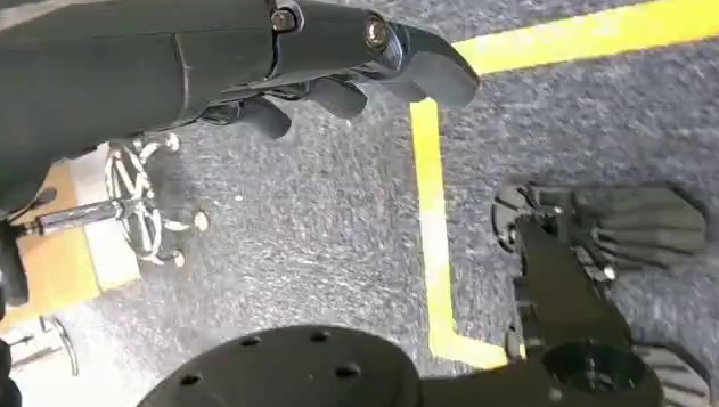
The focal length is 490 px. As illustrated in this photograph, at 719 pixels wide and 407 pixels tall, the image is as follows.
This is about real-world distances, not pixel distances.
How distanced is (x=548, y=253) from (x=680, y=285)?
247 millimetres

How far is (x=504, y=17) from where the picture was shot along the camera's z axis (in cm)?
64.0

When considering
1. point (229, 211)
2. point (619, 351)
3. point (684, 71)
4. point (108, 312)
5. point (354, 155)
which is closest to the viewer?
point (619, 351)

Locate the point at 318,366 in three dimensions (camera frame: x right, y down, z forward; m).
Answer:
(-0.016, 0.064, 0.190)

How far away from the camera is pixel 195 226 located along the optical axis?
4.385 feet

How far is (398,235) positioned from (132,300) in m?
1.371

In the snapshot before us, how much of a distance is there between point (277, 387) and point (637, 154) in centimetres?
54.3

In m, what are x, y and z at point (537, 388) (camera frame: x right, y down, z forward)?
(0.089, 0.093, 0.246)

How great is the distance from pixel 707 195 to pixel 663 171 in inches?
1.90

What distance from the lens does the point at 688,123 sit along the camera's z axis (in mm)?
536

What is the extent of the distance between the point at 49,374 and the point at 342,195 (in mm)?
2416

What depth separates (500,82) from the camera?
665 millimetres

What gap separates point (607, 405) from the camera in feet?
0.751

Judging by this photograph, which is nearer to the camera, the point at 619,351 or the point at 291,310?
the point at 619,351

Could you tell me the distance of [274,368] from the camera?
19.2 cm

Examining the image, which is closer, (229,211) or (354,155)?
(354,155)

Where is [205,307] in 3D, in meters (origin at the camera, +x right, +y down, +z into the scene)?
(-0.459, 0.309, 1.420)

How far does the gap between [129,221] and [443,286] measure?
1126 millimetres

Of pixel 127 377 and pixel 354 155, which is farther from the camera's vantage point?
pixel 127 377

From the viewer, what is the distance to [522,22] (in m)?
0.626

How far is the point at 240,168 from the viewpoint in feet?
3.713

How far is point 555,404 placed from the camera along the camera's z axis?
0.233m

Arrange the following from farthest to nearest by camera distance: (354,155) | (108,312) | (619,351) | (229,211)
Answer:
(108,312), (229,211), (354,155), (619,351)
